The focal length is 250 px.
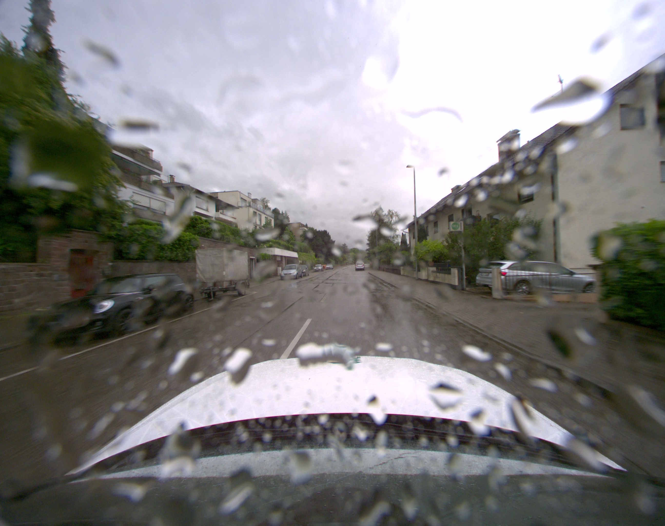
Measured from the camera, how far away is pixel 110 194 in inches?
436

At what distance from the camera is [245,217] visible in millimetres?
53420

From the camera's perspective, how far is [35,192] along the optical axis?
8.66 meters

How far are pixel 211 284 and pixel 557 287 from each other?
14418mm

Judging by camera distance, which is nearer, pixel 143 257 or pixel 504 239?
pixel 143 257

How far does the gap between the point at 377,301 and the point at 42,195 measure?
12501 millimetres

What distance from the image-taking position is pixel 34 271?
28.7ft

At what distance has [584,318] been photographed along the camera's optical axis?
18.6ft

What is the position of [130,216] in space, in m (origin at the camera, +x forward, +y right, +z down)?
(12.17, -10.13, -2.16)

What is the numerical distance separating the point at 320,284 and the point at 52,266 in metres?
12.8

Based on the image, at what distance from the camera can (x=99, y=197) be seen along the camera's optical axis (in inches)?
416

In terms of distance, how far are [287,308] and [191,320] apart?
286cm

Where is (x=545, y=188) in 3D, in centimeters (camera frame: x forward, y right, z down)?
(1297, 1085, -377)

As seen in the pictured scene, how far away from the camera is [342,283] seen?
57.9ft

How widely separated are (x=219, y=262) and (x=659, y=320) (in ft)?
43.1

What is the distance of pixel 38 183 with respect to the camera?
28.4 feet

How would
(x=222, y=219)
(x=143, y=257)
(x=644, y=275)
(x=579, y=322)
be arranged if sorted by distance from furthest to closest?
(x=222, y=219) > (x=143, y=257) > (x=579, y=322) > (x=644, y=275)

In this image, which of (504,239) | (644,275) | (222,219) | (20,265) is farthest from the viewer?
(222,219)

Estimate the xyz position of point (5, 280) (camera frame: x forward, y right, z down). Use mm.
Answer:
(7874, -10497, 578)

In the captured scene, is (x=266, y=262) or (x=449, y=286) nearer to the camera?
(x=449, y=286)

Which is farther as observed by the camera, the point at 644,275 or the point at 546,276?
the point at 546,276

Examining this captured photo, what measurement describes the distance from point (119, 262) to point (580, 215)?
22.1m

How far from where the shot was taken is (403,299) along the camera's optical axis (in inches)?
398
